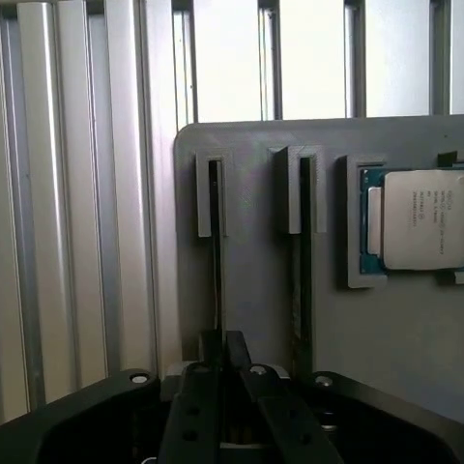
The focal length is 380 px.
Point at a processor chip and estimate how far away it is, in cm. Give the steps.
Position in the image: (426, 203)
Edge pixels: (426, 170), (426, 269)
Span in the image = 269 - 170 = 99 px
Actual span ≈ 4.2 cm
Depth = focal length × actual span / span in the image = 380 × 4.2 / 99 = 16.1 cm
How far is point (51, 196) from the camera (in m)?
0.18
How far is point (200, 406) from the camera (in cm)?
8.9
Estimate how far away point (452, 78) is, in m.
0.18
